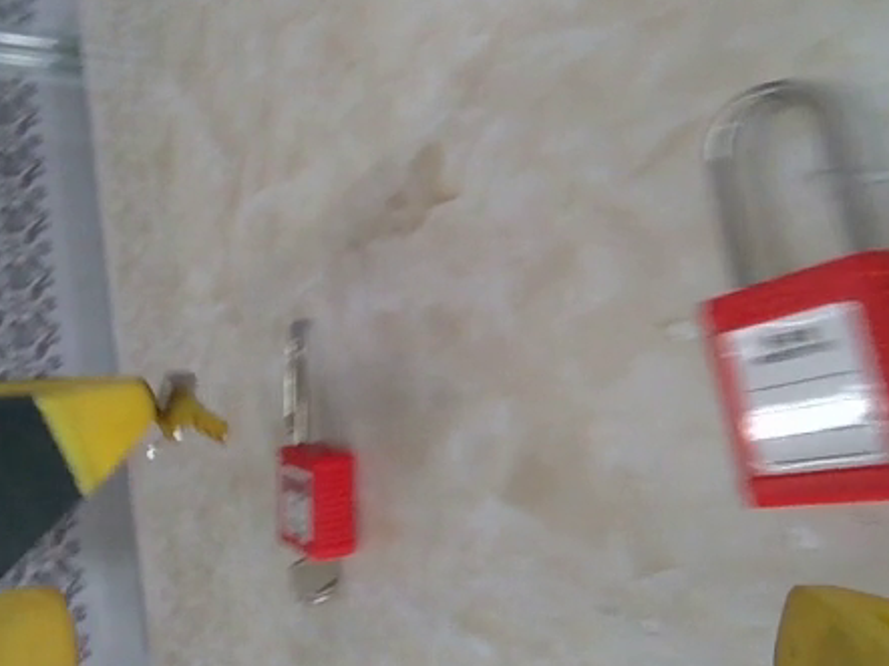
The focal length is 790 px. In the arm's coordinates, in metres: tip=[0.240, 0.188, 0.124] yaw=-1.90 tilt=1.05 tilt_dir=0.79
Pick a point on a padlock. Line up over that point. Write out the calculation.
Padlock: at (833, 377)
Going straight down, the gripper lands at: (860, 502)
Error right in the picture ~ -0.006 m
Error up in the picture ~ 0.022 m
Picture right, in the arm's axes = (cos(yaw), sin(yaw)) = (cos(-1.90), sin(-1.90)) = (-0.323, -0.946)
Picture up, in the arm's axes = (-sin(yaw), cos(yaw)) = (0.946, -0.323)
Move = error right * picture right + error up * picture up = -0.006 * (-0.323, -0.946) + 0.022 * (0.946, -0.323) = (0.023, -0.001) m
New position = tip + move = (0.240, 0.188) + (0.023, -0.001) = (0.263, 0.187) m
Distance to move = sqrt(0.023**2 + (-0.001)**2) = 0.023 m
Lined up already (within 0.02 m)? 0.023 >= 0.02, so no
